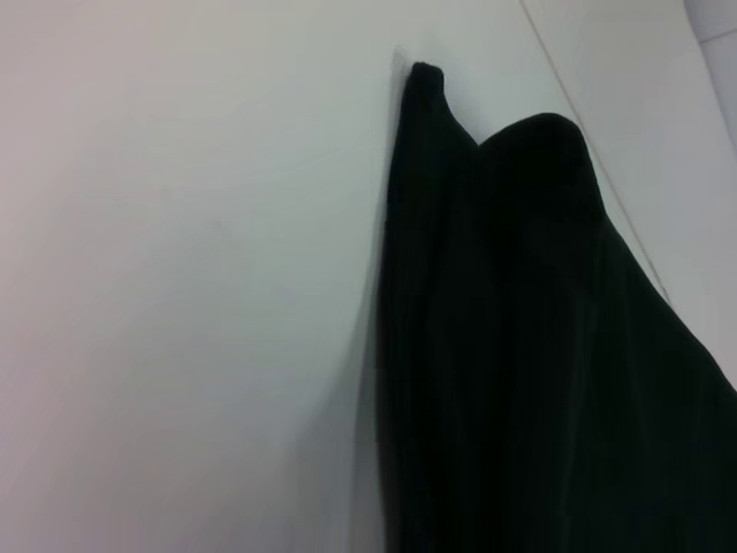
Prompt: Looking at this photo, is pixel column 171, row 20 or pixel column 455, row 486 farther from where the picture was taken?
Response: Pixel column 455, row 486

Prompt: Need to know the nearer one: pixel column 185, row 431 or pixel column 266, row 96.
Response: Pixel column 185, row 431

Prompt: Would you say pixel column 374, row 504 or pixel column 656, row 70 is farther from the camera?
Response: Pixel column 656, row 70

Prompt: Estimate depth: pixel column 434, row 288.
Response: 21.9 cm

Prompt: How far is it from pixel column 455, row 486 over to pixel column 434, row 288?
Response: 5.9 cm

